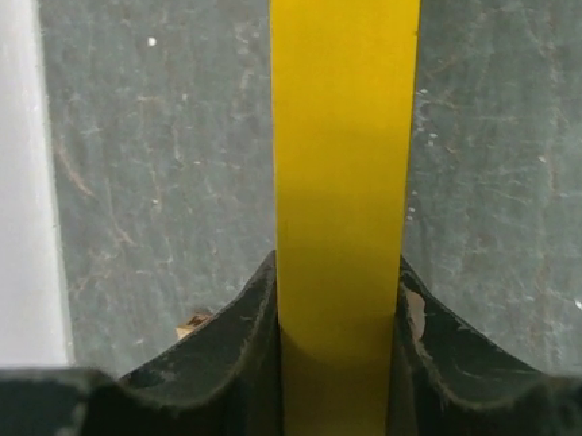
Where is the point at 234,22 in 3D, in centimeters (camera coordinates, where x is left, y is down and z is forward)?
(4.3, -15.3, 45.2)

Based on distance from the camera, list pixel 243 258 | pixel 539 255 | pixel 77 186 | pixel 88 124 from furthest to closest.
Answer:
pixel 77 186 → pixel 88 124 → pixel 243 258 → pixel 539 255

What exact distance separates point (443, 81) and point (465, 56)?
22 millimetres

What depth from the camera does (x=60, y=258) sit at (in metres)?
0.73

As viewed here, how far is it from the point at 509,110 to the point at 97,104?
0.40 metres

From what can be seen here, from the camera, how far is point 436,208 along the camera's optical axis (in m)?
0.41

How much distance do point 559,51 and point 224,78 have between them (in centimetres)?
26.3

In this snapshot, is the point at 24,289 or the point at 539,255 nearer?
the point at 539,255

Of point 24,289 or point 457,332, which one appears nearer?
point 457,332

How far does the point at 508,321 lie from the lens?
42.0 centimetres

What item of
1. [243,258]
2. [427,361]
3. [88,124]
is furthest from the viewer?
[88,124]

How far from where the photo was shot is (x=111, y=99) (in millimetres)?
567

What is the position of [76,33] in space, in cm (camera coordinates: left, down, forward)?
(20.0, -17.5, 55.8)

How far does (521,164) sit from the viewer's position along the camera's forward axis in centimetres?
36.4

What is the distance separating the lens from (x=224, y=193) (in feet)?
1.75

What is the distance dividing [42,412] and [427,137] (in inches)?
14.96

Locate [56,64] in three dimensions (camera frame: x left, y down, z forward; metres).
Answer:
(0.231, -0.154, 0.593)

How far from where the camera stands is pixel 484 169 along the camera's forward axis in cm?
37.9

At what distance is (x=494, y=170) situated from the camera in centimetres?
37.5

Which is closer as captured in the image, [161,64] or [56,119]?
[161,64]

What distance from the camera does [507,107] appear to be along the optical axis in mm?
354

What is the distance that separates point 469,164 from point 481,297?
106 mm

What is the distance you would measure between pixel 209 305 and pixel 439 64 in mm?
352
